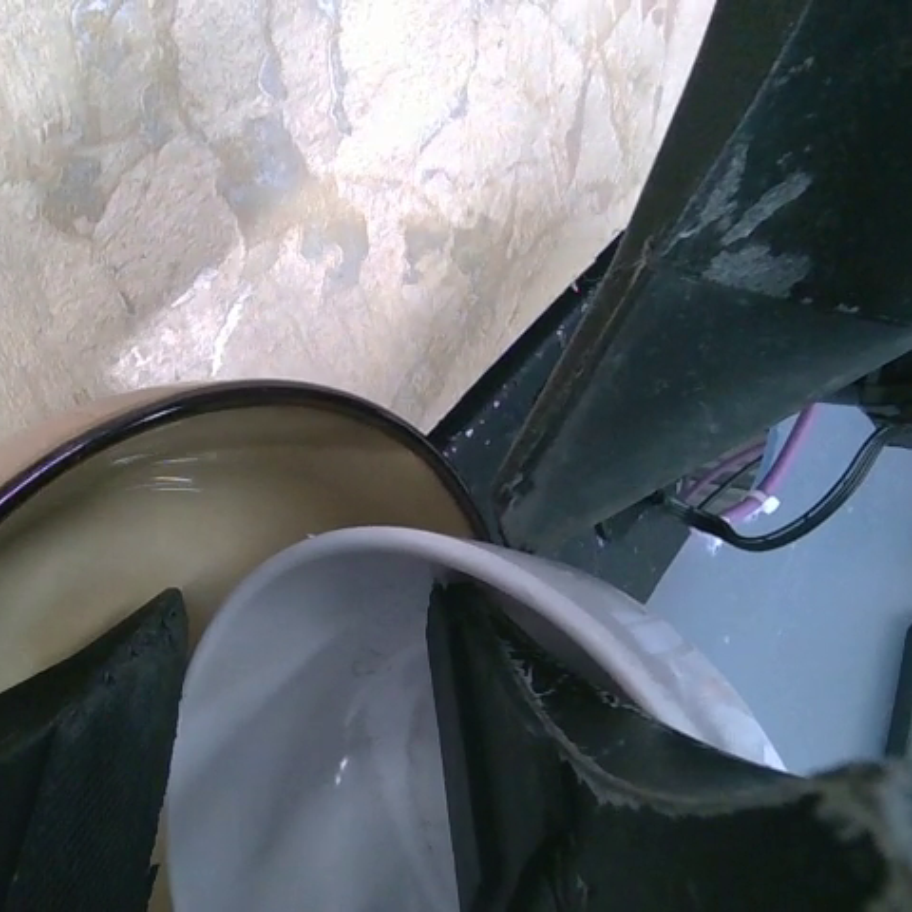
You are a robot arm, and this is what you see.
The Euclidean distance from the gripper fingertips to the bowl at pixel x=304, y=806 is 3.9 cm.
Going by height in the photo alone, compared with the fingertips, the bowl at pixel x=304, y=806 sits lower.
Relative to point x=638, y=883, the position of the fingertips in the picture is higher.
